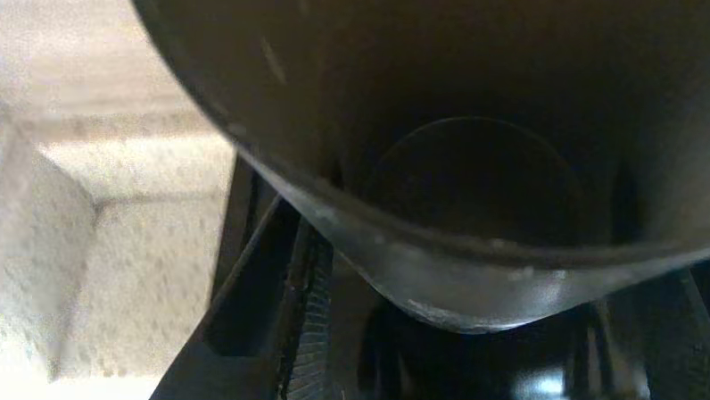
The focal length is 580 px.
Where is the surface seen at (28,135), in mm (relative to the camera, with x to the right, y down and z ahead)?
(-118, -24, 230)

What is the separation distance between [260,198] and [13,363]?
10.6 centimetres

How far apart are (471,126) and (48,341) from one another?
181mm

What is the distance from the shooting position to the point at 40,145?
22.8 centimetres

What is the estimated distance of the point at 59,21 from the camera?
0.20m

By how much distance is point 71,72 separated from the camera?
21.4 cm

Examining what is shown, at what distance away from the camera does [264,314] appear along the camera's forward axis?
81 millimetres

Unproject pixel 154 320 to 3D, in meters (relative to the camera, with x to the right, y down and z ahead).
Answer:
(-0.074, 0.045, 0.229)

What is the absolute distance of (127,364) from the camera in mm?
224

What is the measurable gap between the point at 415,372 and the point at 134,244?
144 millimetres

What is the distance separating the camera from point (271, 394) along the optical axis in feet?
0.23

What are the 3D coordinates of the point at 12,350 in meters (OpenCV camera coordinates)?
(-0.114, 0.051, 0.210)

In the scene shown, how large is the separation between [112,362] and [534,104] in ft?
0.61

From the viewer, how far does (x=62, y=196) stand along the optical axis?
0.785 feet

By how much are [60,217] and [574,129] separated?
0.20 m

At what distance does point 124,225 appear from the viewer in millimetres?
251

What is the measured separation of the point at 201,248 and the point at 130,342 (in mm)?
42

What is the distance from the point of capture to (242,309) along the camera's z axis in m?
0.08
